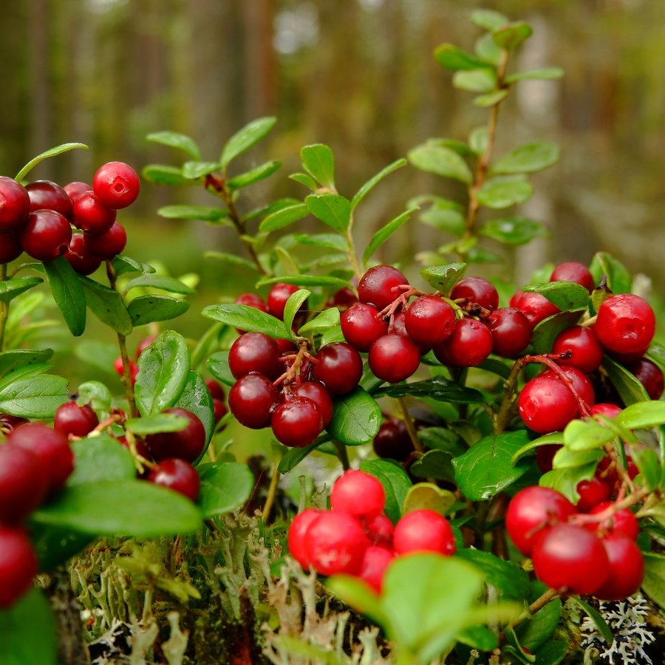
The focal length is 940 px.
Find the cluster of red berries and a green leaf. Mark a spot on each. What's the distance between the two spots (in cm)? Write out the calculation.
Cluster of red berries: pixel (42, 219), depth ≈ 12.1 cm
Green leaf: pixel (131, 513), depth ≈ 9.3 cm
Gap in the image plane ≈ 3.5 cm
Depth gap = 12.1 - 9.3 = 2.8 cm
Total distance = √(gap in the image plane² + depth gap²) = √(3.5² + 2.8²) = 4.5 cm
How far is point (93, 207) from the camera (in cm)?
12.7
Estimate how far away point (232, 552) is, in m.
0.141
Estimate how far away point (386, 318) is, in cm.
13.4
